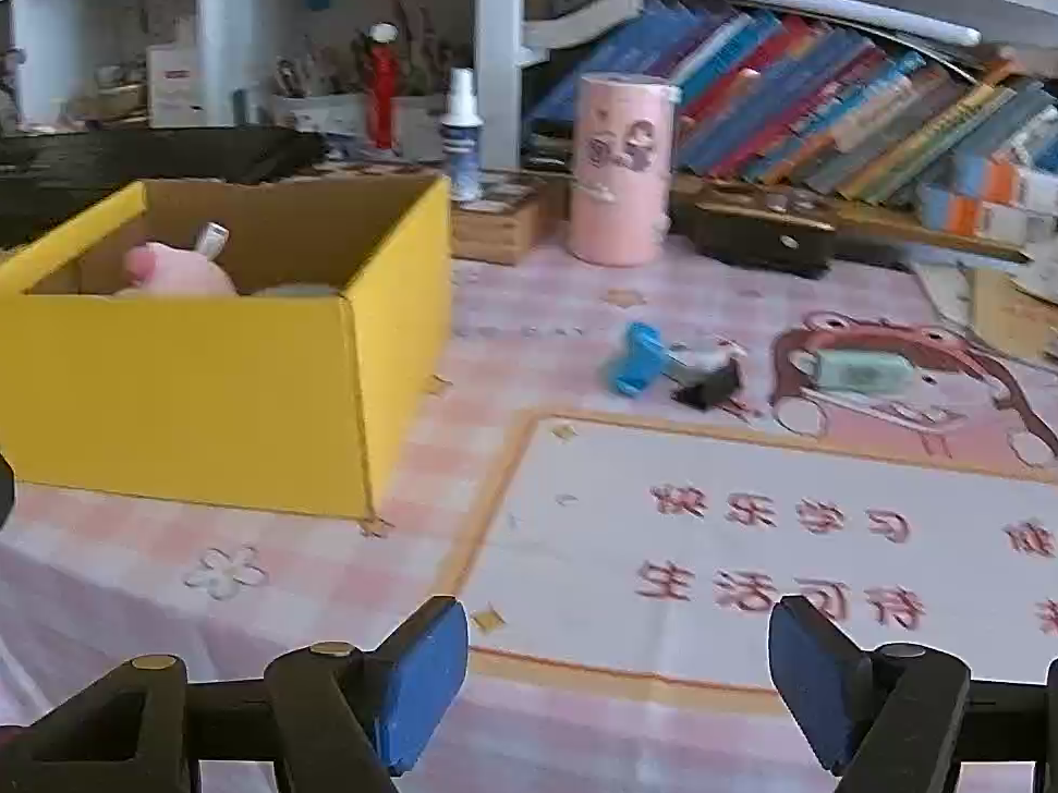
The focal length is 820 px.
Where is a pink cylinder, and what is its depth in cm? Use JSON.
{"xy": [622, 170], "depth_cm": 64.5}
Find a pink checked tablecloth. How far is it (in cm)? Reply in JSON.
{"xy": [99, 568], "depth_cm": 32.6}
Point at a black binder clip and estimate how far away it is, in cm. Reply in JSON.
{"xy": [709, 385], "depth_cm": 48.7}
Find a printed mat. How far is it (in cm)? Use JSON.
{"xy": [862, 568], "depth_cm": 37.1}
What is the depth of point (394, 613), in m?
0.327
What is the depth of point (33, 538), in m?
0.335
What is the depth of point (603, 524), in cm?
39.0
